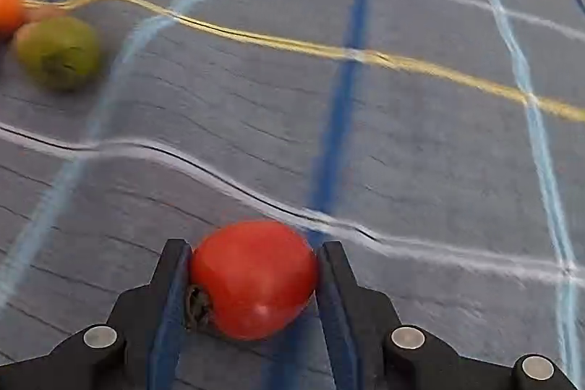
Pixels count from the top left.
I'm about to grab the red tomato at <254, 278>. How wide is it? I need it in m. around 0.029 m
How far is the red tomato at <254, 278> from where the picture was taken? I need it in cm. around 10.3 cm
